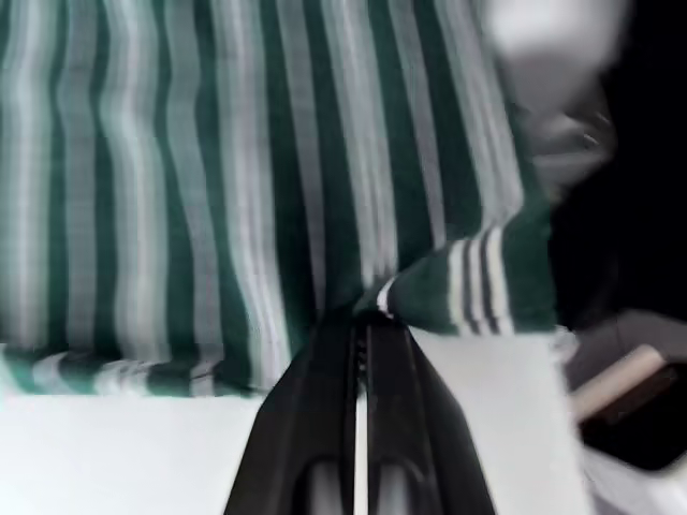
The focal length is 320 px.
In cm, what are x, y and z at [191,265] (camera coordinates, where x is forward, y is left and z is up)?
(9.7, 4.7, 0.4)

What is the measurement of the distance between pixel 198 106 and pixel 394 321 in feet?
0.292

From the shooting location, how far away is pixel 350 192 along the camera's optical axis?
0.316ft

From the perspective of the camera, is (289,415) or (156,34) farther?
(156,34)

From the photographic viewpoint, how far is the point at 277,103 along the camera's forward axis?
100mm

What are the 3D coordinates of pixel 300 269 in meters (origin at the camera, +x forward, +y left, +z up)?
(0.092, 0.014, 0.003)

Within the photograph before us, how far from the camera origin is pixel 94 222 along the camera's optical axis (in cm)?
10.0

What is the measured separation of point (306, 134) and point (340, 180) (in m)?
0.018

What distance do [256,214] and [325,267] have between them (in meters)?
0.026

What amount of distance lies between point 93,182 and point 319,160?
2.81 inches

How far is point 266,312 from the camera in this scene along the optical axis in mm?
91

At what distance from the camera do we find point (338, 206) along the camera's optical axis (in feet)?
0.314

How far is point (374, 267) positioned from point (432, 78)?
0.066 metres

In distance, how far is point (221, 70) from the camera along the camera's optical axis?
0.331 feet

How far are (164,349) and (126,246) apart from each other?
34 millimetres

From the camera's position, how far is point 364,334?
2.97 inches

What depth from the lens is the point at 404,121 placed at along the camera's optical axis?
102 millimetres

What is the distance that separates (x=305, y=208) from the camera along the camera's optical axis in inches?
3.77

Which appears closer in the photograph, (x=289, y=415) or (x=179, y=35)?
(x=289, y=415)

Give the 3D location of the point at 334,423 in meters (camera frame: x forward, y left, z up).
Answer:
(0.057, 0.003, -0.025)
